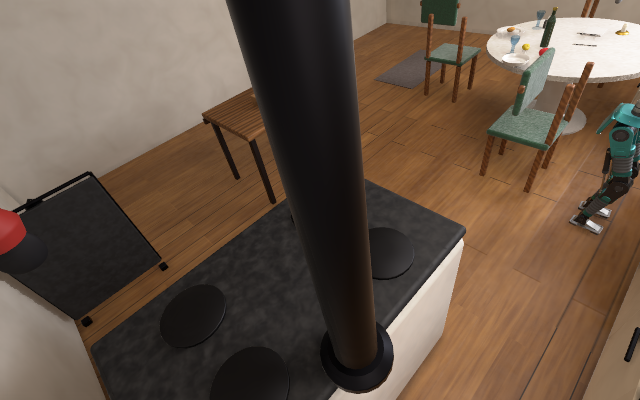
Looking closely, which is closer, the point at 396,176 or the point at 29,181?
the point at 396,176

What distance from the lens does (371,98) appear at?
434.8cm

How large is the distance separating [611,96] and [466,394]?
3689 mm

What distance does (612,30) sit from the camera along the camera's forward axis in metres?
3.01

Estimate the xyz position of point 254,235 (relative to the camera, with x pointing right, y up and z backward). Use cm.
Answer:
(-30.4, -16.5, -151.3)

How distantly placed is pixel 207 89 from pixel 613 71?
169.60 inches

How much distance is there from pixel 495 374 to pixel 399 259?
1.16m

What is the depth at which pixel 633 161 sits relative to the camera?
6.979ft

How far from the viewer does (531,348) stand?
1.90 meters

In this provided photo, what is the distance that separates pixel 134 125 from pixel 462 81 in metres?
4.22

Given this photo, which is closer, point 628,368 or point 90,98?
point 628,368

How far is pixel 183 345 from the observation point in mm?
1163

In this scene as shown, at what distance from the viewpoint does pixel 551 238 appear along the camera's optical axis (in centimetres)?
240.3

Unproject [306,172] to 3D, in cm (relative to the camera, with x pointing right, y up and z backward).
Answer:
(-1.9, 3.9, -46.1)

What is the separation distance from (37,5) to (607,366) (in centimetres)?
494.9

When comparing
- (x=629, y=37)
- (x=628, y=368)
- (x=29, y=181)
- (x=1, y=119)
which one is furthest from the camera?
(x=29, y=181)

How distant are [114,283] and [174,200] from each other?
1.15m

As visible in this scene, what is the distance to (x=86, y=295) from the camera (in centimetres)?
233.3

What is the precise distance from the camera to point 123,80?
372.7cm

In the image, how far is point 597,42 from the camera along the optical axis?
2883mm

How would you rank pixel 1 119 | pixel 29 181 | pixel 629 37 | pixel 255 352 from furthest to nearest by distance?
pixel 29 181 → pixel 1 119 → pixel 629 37 → pixel 255 352

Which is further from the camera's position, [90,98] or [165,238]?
[90,98]

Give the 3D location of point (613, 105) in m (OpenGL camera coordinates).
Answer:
(3.096, 0.997, -3.434)
